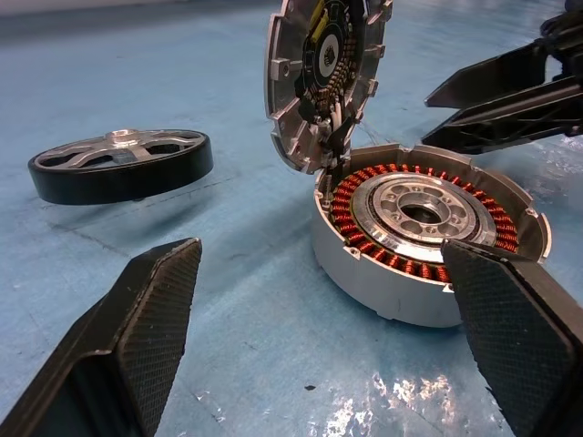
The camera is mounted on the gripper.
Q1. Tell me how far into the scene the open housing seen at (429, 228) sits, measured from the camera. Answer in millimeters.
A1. Roughly 147mm.

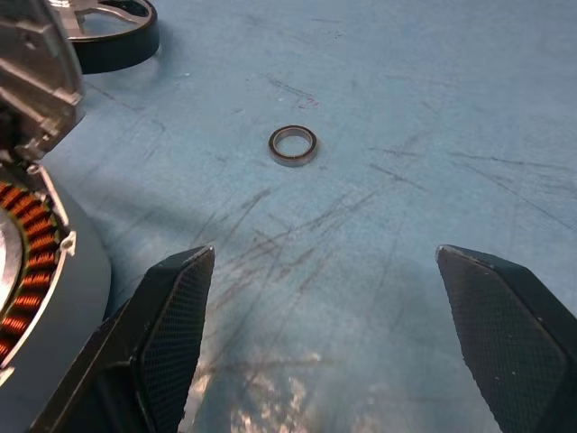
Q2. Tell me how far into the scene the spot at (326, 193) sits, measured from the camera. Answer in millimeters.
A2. Roughly 143mm.

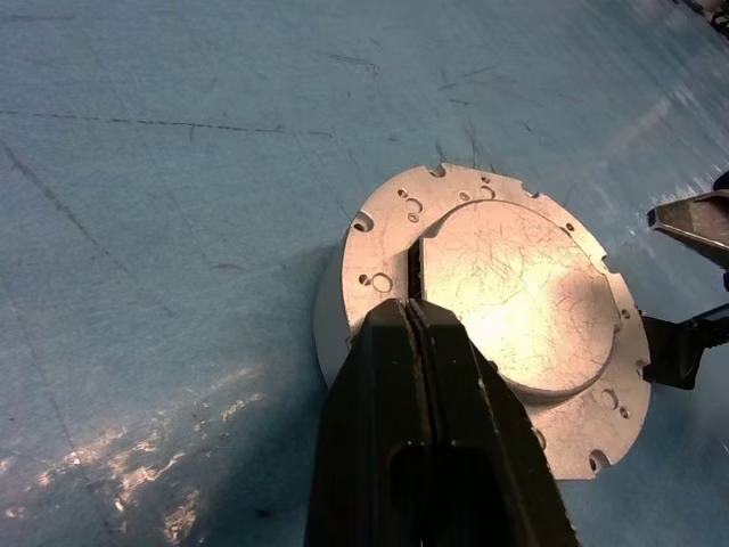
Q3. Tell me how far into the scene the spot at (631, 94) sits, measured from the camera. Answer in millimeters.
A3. Roughly 386mm.

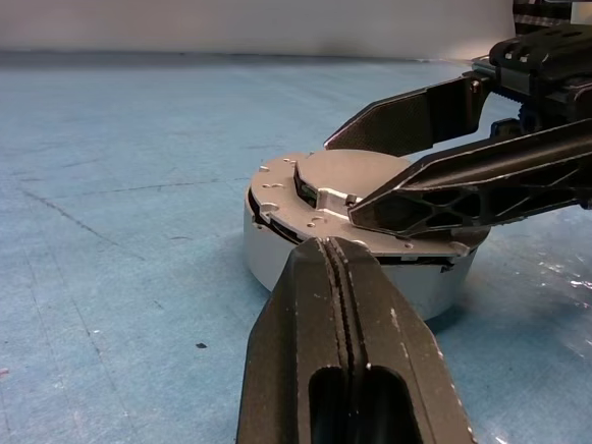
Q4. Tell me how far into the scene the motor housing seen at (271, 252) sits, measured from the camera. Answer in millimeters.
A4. Roughly 141mm.

